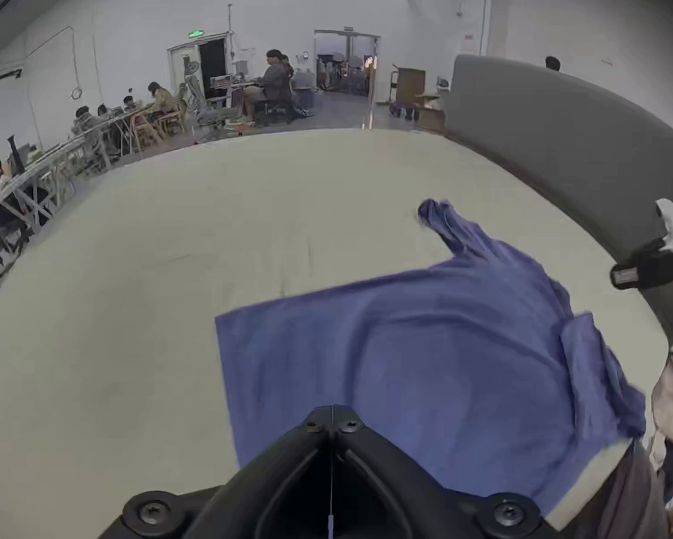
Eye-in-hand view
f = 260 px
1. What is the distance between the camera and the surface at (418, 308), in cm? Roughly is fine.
Around 33 cm.
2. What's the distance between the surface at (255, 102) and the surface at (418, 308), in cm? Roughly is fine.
roughly 443 cm
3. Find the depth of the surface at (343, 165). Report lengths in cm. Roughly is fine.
Roughly 75 cm from the viewpoint.
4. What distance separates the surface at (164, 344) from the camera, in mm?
Estimated at 276 mm.
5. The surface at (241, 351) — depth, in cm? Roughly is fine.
Its depth is about 28 cm.
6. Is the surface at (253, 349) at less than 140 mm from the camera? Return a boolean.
False
